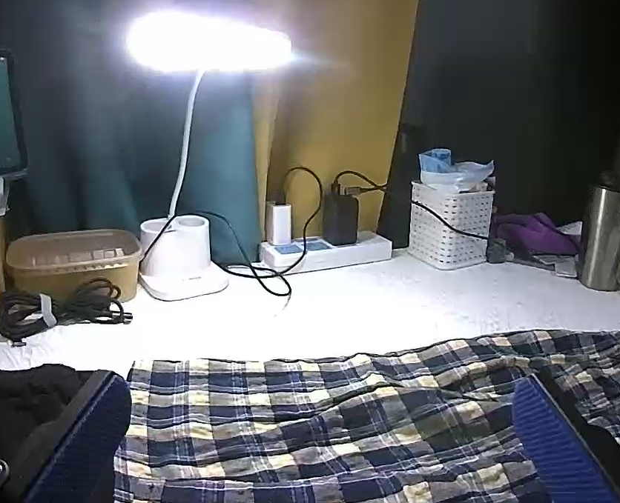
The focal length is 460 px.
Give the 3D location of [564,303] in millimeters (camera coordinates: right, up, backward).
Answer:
(340, -71, -541)

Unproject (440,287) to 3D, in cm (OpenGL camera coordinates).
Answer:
(17.7, -4.8, -59.8)

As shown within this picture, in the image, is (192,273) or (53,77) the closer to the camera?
(53,77)

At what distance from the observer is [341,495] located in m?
0.228

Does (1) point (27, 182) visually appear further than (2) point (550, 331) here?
Yes

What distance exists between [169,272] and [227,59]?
10.76 inches

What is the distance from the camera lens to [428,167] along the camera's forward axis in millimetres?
627

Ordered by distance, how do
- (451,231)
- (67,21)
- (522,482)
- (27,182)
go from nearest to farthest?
(522,482)
(67,21)
(27,182)
(451,231)

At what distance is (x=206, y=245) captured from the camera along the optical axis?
0.583 metres

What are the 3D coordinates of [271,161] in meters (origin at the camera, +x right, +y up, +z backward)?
(-0.056, 0.128, -0.642)

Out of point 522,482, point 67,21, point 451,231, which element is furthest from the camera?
point 451,231

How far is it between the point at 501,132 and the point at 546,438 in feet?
2.617

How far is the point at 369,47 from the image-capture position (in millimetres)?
575

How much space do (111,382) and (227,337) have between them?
364mm

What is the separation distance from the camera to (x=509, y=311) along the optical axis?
526mm

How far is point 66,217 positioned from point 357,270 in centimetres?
41.0

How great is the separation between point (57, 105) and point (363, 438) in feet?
1.619

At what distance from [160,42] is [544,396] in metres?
0.398

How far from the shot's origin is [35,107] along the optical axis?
1.533 ft

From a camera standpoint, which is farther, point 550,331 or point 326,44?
point 326,44

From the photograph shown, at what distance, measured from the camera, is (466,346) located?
1.364 feet

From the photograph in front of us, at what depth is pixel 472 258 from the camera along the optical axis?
66.6cm

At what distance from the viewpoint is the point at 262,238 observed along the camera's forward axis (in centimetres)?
65.5
